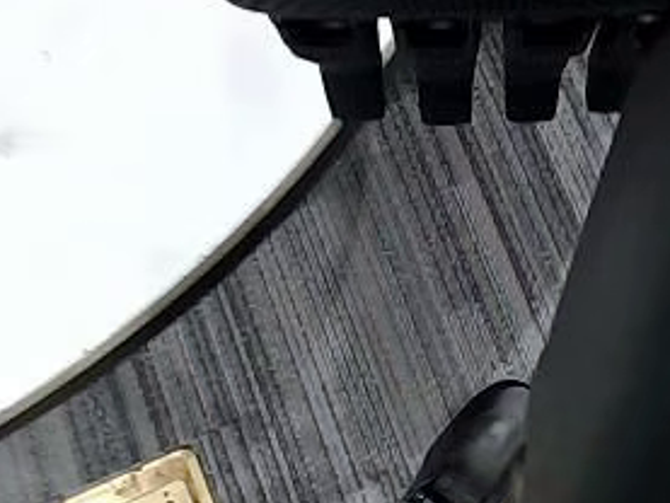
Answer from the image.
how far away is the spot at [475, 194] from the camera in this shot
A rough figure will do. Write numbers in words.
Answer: Twenty-five inches
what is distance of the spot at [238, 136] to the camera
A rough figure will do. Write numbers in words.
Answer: Ten inches
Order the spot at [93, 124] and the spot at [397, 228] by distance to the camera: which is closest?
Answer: The spot at [93, 124]
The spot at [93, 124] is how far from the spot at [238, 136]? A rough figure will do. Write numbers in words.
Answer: Two inches
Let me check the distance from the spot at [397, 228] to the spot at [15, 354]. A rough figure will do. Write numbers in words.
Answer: Sixteen inches
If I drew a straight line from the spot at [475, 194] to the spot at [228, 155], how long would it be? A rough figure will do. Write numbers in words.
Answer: Sixteen inches
